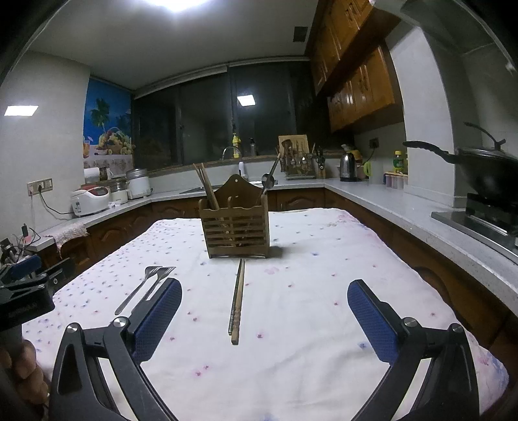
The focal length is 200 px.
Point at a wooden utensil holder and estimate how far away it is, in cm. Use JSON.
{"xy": [236, 230], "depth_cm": 43.5}
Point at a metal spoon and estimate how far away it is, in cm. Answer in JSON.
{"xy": [150, 271], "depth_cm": 39.2}
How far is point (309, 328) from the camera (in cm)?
22.3
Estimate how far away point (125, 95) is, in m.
1.68
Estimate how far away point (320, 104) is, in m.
1.86
